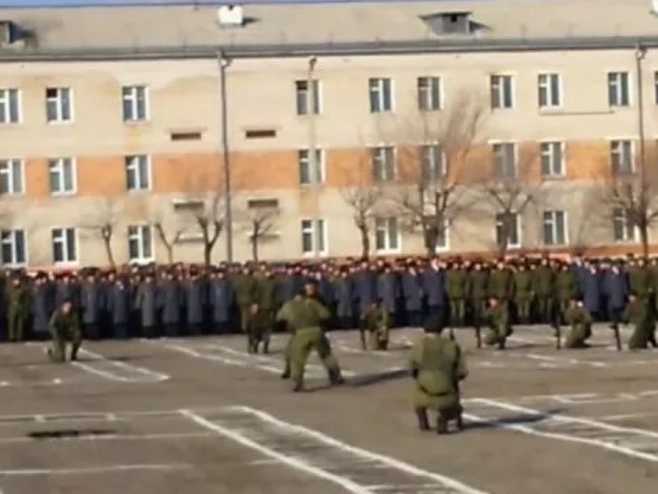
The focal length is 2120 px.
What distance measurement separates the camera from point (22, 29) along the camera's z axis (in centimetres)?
7497

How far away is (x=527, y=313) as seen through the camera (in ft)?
169

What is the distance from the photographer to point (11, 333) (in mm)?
50255

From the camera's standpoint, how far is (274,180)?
73.7 metres

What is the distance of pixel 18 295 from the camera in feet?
163

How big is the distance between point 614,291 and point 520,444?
28802 millimetres

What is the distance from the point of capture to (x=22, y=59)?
238 ft

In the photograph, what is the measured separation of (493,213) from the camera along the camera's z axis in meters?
74.7

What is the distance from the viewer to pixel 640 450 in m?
21.2

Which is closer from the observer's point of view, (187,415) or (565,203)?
(187,415)

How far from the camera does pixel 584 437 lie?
2268 cm

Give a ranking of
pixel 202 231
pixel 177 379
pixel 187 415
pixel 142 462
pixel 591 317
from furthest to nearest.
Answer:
1. pixel 202 231
2. pixel 591 317
3. pixel 177 379
4. pixel 187 415
5. pixel 142 462

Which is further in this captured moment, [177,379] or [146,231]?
[146,231]

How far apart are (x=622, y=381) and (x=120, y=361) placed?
13421 mm

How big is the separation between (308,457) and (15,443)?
161 inches

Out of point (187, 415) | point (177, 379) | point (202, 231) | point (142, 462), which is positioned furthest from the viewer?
point (202, 231)

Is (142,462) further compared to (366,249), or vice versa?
(366,249)

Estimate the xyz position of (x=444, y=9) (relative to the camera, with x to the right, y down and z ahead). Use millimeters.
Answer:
(4274, -8793, 78648)

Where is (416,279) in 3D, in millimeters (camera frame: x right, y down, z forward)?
(2119, 773, 51298)

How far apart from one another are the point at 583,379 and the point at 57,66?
1726 inches

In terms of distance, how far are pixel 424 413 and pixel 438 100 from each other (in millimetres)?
51876

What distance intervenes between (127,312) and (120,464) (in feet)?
96.8

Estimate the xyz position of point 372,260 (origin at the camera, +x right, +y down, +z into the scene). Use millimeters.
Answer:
(1139, 367, 56047)
